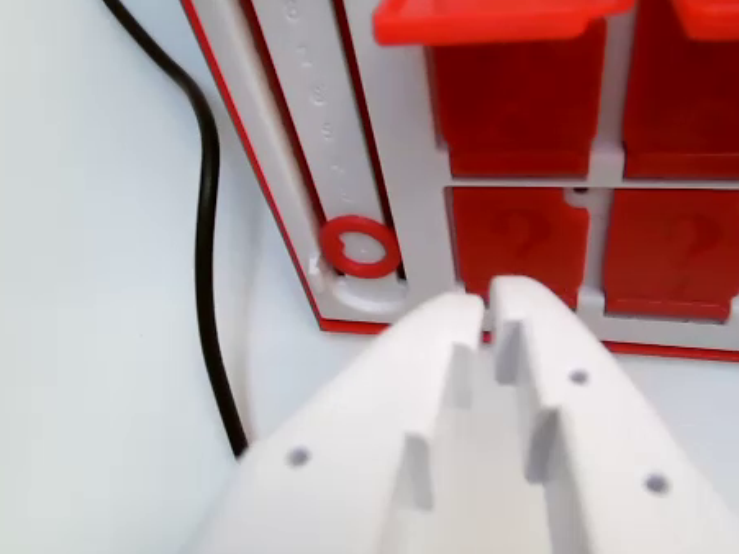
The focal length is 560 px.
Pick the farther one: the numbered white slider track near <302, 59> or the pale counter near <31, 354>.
The pale counter

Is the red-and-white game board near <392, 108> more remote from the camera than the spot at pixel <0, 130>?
No

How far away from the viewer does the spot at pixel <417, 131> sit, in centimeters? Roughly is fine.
Approx. 10 cm

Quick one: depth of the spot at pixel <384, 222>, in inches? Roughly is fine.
Approx. 5 in

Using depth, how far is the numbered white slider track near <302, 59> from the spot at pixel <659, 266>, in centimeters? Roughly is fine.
Approx. 8 cm

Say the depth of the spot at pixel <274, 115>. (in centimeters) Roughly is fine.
Approx. 11 cm

